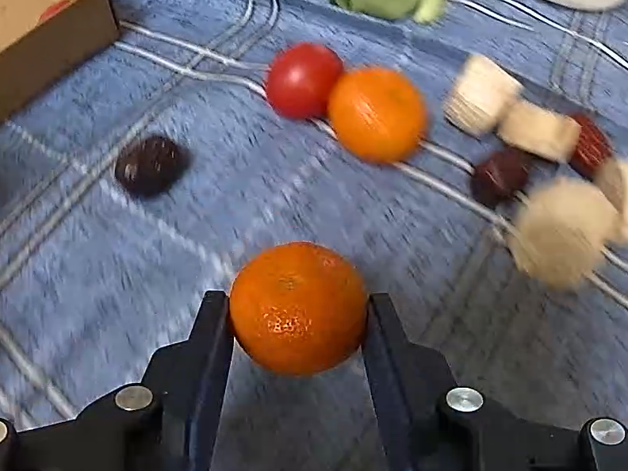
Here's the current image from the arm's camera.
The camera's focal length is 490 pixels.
For the tomato at pixel <302, 79> to reach the tangerine at pixel <296, 307>, which depth direction relative to the camera is needed: farther or closer?
1) closer 2) farther
1) closer
In this gripper camera view, is the tangerine at pixel <296, 307> too wide to fit between fingers that open to 5.7cm?
1) No 2) Yes
1) No
